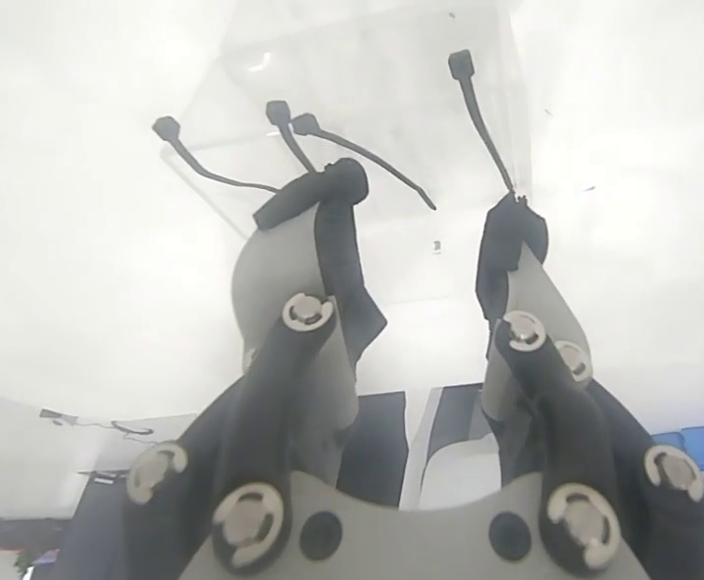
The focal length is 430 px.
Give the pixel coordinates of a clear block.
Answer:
(379, 33)

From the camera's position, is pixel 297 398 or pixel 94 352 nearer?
pixel 297 398

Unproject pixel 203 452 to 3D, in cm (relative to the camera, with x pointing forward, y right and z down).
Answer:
(8.3, -2.3, 2.6)

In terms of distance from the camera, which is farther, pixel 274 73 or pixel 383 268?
pixel 383 268

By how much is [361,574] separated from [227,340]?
29.1cm

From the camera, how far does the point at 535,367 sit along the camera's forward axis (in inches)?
3.06

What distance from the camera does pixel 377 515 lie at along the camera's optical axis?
67 mm

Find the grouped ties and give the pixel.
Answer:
[169, 129]

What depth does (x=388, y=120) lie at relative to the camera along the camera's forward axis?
0.148 metres

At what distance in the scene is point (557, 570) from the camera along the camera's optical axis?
2.32 inches

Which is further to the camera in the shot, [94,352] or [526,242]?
[94,352]

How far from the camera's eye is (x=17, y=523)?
5.216 m

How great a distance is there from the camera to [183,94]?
152mm

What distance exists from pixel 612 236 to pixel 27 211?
0.270 meters

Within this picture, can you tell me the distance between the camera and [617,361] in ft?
1.029

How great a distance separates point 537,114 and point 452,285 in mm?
120

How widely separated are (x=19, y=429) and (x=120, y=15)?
4.281 meters

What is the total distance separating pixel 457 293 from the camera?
0.814ft

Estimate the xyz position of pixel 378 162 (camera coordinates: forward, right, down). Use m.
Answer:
(0.167, 0.012, -0.051)
